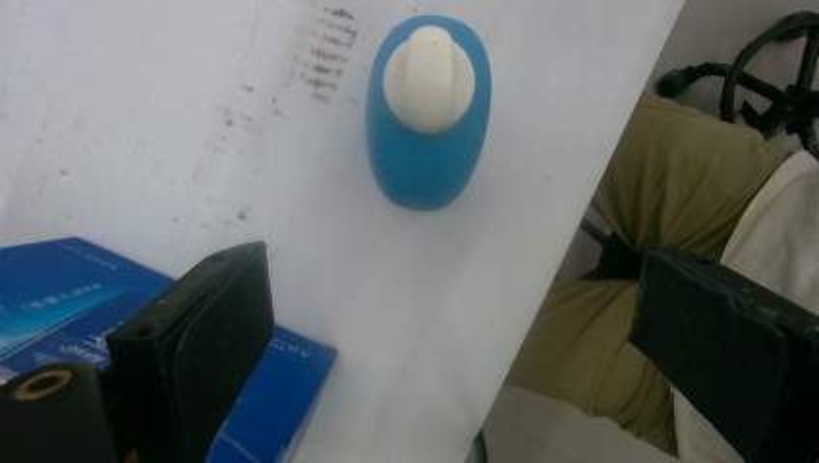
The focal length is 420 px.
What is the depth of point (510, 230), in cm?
34.1
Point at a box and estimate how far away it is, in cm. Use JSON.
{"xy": [66, 298], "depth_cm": 26.9}
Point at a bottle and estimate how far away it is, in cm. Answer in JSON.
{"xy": [429, 114], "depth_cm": 14.8}
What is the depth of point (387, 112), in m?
0.156
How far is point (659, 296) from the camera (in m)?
0.089
